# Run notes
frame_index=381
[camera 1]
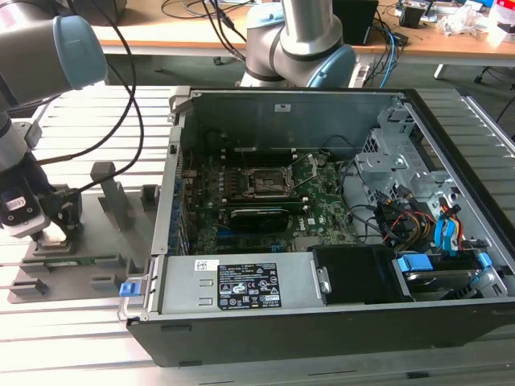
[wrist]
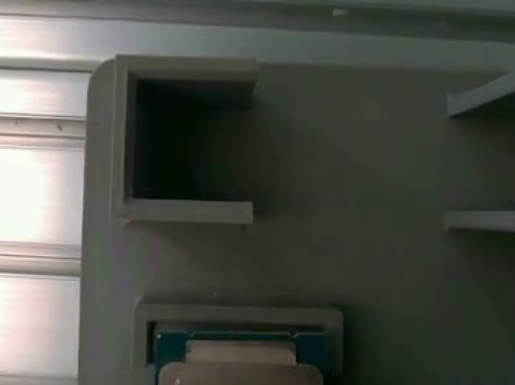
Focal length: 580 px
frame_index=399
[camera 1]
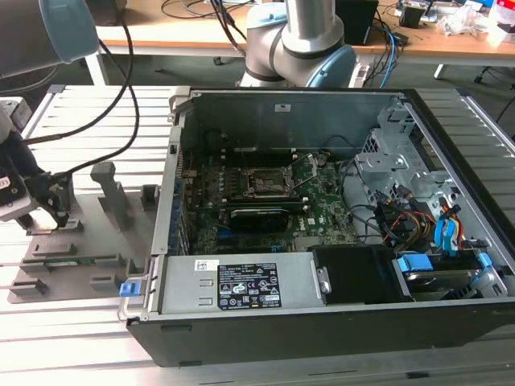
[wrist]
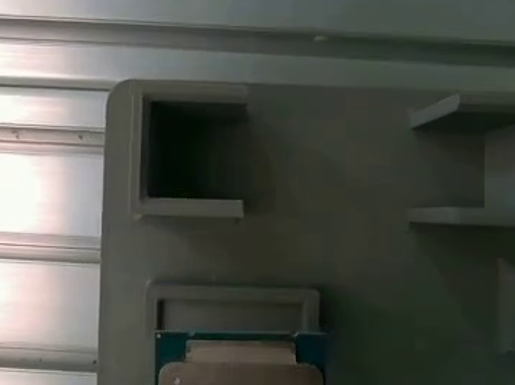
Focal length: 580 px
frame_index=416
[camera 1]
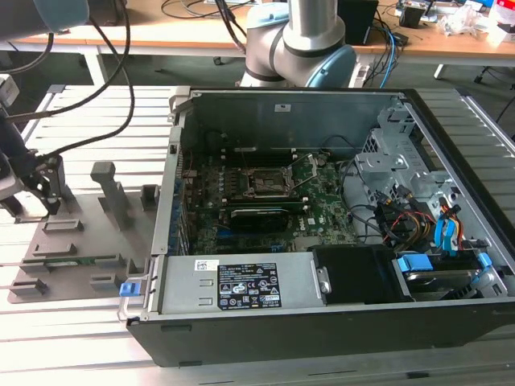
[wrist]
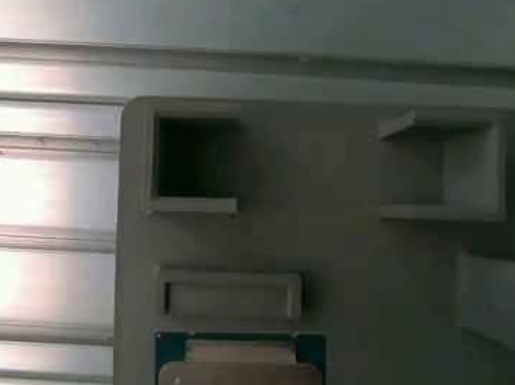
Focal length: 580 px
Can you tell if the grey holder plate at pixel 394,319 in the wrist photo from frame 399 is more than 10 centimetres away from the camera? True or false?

true

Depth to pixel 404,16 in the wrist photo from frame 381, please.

The depth is 18.2 centimetres.

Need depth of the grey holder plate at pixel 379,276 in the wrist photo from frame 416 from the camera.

Depth: 24.2 centimetres.

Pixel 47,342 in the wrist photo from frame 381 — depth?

About 17.0 centimetres.

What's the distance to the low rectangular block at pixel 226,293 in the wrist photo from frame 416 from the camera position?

Close to 22.5 centimetres.

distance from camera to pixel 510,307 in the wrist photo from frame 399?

It's about 20.6 centimetres away.

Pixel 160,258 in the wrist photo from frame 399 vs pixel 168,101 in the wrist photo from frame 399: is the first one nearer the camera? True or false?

false

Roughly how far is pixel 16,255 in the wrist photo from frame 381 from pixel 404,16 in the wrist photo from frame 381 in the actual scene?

I get 14.1 centimetres.

